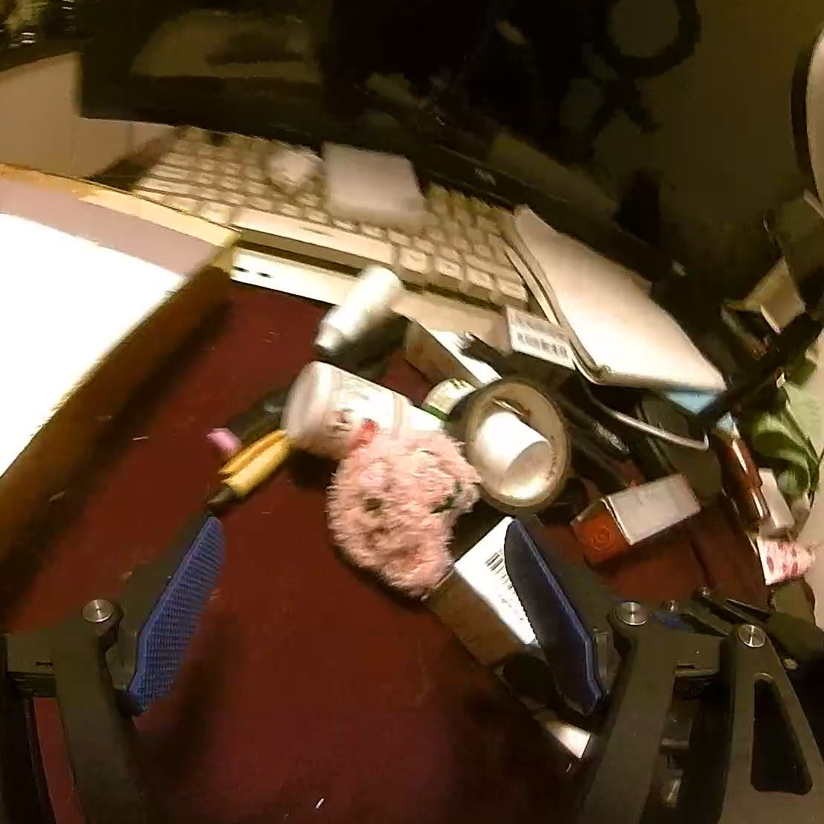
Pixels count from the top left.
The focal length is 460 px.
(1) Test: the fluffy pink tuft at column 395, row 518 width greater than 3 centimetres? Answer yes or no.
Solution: yes
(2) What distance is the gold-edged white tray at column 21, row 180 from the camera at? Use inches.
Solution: I'd say 8.7 inches.
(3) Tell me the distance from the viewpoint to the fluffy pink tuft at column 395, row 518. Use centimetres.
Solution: Depth: 15.8 centimetres.
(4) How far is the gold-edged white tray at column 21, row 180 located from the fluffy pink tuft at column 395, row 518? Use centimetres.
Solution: The distance is about 32.4 centimetres.
